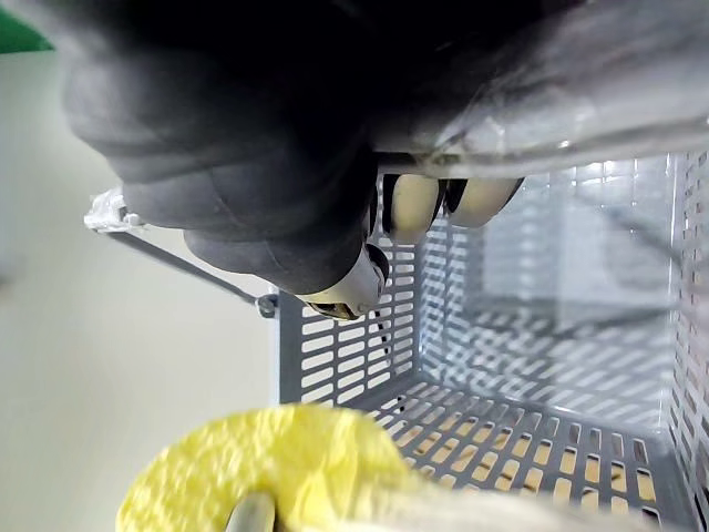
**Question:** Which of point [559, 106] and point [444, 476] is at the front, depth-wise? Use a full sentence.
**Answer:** Between point [559, 106] and point [444, 476], the one more in the foreground is point [559, 106].

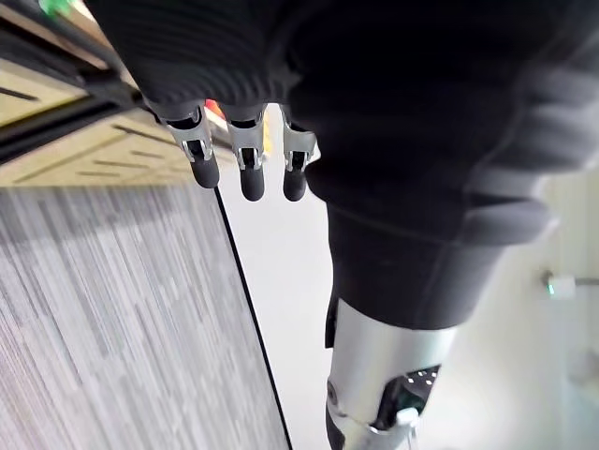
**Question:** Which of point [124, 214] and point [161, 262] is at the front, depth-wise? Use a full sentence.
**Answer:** Between point [124, 214] and point [161, 262], the one more in the foreground is point [124, 214].

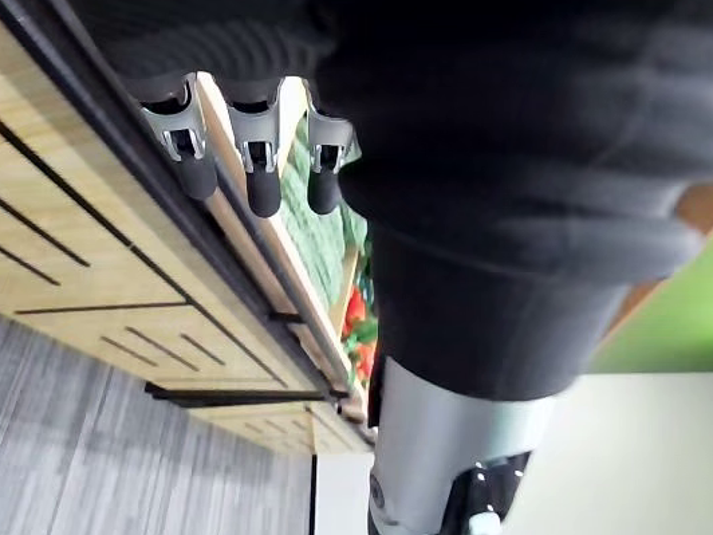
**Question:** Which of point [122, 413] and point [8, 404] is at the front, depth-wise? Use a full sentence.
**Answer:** Between point [122, 413] and point [8, 404], the one more in the foreground is point [8, 404].

